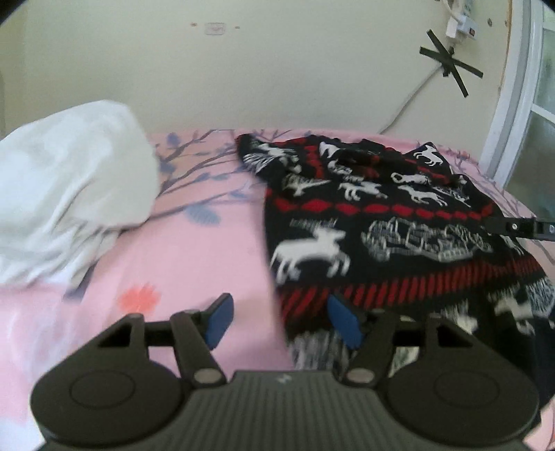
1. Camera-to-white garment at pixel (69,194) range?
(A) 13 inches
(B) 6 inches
B
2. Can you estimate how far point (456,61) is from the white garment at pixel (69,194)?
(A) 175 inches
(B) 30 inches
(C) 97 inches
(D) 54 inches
B
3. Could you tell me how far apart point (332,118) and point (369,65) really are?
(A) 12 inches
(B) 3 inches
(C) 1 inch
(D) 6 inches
D
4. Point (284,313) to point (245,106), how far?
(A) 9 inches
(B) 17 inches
B
